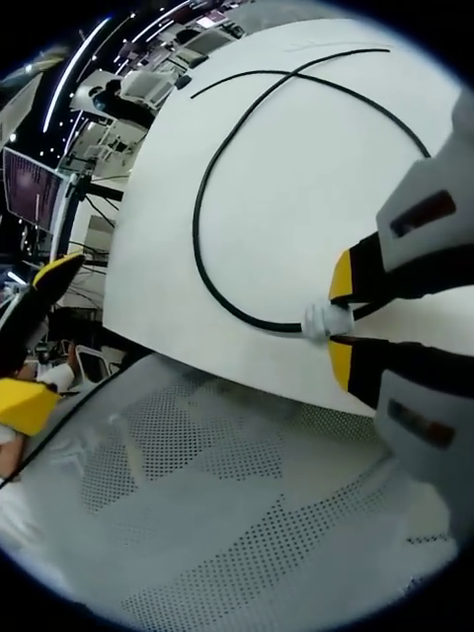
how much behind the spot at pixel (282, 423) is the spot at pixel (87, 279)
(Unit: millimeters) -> 1182 millimetres
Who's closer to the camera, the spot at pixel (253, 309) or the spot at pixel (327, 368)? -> The spot at pixel (327, 368)
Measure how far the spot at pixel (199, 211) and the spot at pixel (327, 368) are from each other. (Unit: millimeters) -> 202 millimetres
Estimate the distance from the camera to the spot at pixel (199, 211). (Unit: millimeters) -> 211 millimetres
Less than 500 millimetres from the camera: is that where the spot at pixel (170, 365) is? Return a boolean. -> True
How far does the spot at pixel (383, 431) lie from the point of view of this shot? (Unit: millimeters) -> 49 millimetres
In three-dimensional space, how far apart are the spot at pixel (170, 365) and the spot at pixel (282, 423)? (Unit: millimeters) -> 158 millimetres
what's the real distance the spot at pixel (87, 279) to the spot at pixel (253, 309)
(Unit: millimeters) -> 1727 millimetres
